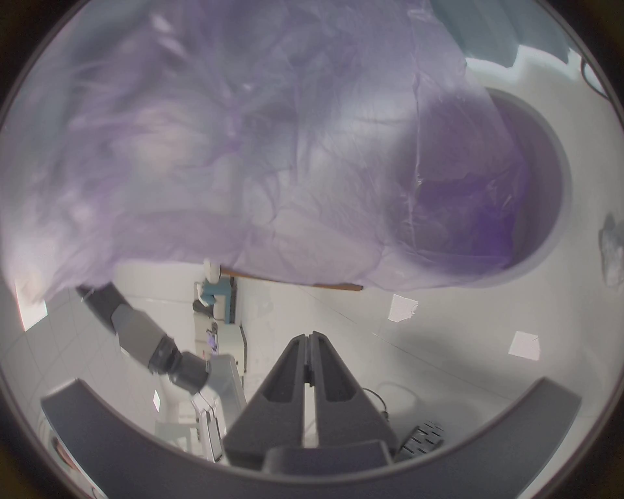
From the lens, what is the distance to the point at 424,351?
0.32 meters

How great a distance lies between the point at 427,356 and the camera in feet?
1.01

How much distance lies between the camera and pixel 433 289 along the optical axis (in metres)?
0.33

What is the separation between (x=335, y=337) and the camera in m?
0.60

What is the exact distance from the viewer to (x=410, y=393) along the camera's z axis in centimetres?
30.8
